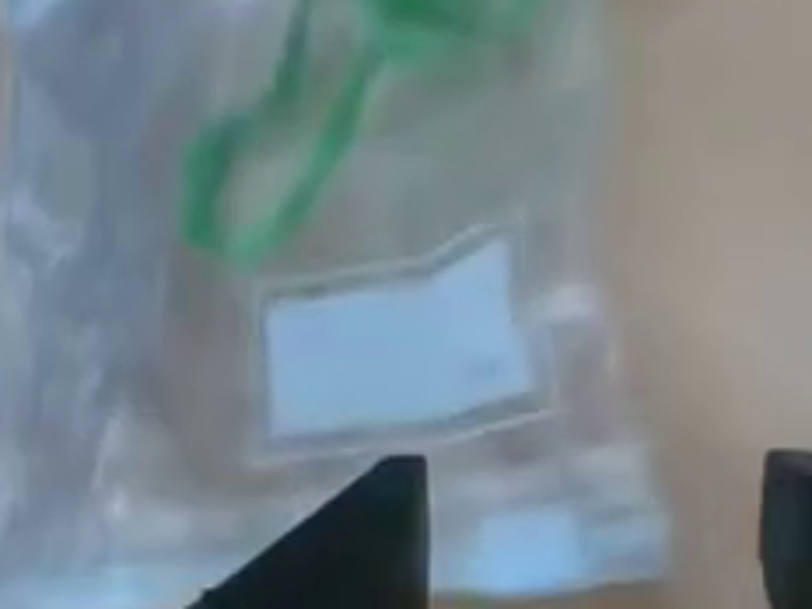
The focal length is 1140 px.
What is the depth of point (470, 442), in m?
0.165
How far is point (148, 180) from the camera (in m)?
0.226
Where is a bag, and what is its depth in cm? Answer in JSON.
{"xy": [292, 288], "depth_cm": 19.5}
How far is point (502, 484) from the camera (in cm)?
16.0
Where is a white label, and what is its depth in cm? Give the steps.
Location: (393, 351)
Endpoints: (374, 284), (412, 426)
Span in pixels = √((412 - 374)² + (426 - 284)²) = 147 px
Real span ≈ 2.4 cm
Depth = focal length × real span / span in pixels = 1140 × 2.4 / 147 = 18.6 cm
